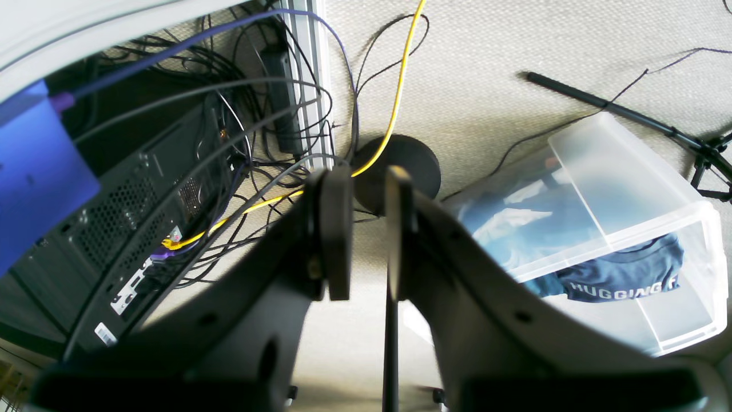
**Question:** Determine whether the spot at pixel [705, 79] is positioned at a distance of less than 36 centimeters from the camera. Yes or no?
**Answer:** no

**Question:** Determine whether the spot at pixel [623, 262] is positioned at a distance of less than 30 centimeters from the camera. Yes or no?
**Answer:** no

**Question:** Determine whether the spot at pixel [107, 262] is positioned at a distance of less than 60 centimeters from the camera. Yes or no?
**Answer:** yes

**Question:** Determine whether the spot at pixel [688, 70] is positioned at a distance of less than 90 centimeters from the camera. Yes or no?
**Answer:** yes

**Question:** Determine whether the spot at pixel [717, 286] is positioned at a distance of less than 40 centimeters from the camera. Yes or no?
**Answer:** no

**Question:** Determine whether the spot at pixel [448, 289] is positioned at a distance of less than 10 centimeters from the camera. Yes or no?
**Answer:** yes

